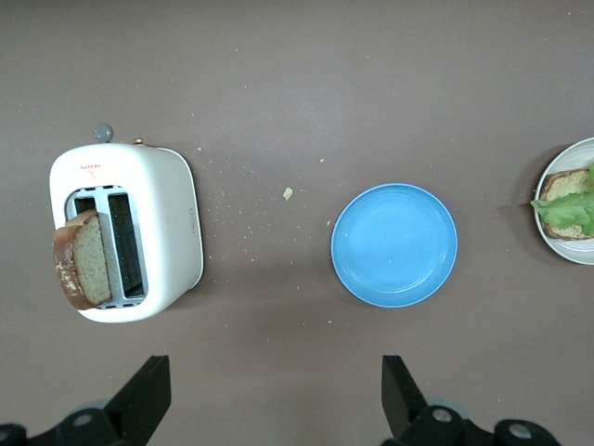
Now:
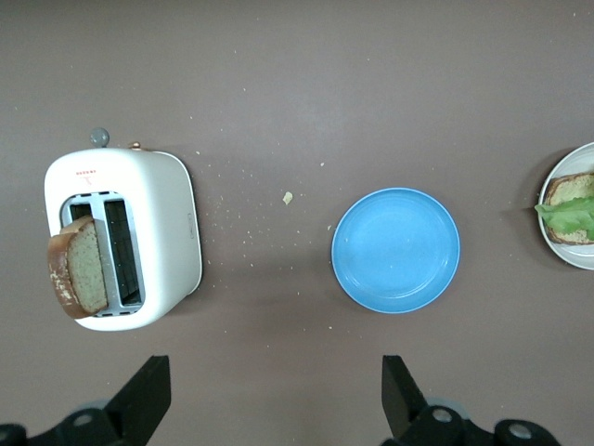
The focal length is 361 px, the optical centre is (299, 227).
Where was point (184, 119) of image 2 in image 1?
[186, 116]
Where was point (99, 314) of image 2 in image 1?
[103, 306]
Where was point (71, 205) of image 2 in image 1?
[76, 199]
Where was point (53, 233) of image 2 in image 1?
[58, 226]
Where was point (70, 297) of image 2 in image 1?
[75, 288]
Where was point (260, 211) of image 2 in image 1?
[260, 206]
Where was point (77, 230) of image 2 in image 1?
[82, 223]
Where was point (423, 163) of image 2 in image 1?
[421, 159]
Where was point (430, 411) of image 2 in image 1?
on the gripper
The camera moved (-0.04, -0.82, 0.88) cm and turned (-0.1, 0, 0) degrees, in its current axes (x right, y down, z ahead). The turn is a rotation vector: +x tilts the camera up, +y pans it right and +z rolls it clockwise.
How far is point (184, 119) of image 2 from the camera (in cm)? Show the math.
Same point in image 1: (186, 116)
Lens distortion: small
Corrected for the turn = (186, 116) rotated by (0.1, 0, 0) degrees = (186, 115)
Shift in y = 115 - 119 = -4 px, too small to triangulate
Depth by eye: about 55.7 cm
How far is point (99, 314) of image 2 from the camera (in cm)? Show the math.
Same point in image 1: (103, 306)
Lens distortion: small
Corrected for the turn = (103, 306) rotated by (0.1, 0, 0) degrees = (103, 305)
Shift in y = 305 - 314 = -9 px, too small to triangulate
Depth by eye: about 43.3 cm
